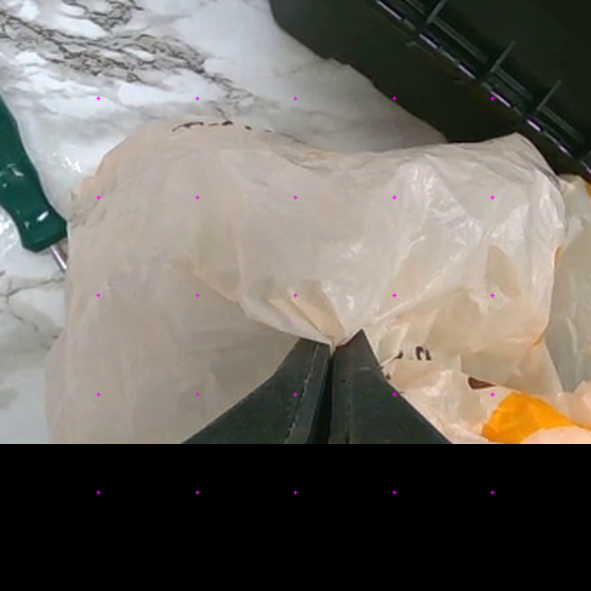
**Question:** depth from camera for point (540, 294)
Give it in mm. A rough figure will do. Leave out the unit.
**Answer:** 179

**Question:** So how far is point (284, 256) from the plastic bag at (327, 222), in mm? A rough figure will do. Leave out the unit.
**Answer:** 14

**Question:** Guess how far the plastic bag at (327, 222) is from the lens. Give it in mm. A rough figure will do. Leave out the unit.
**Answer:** 154

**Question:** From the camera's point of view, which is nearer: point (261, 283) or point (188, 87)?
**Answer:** point (261, 283)

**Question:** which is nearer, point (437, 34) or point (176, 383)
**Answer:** point (176, 383)

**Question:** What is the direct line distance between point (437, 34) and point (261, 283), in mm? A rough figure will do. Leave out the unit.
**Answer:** 140

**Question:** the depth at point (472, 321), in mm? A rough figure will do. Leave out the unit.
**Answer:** 170

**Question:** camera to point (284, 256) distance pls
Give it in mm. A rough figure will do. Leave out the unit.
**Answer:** 148

